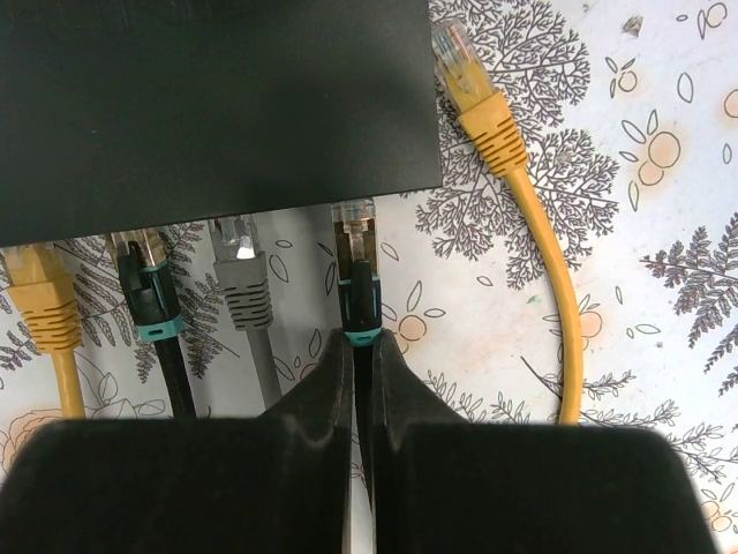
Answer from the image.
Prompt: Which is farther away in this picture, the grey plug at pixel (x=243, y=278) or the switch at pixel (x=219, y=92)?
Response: It would be the grey plug.

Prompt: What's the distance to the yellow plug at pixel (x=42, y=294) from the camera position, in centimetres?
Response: The camera is 12.8 centimetres from the yellow plug at pixel (x=42, y=294).

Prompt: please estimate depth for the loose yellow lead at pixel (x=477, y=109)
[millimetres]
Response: 121 millimetres from the camera.

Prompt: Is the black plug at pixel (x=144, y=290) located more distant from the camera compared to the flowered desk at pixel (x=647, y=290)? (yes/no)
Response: No.

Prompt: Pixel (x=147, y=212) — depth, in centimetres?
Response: Around 10.6 centimetres.

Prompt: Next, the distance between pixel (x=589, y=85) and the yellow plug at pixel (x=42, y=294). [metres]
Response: My estimate is 0.169 metres.

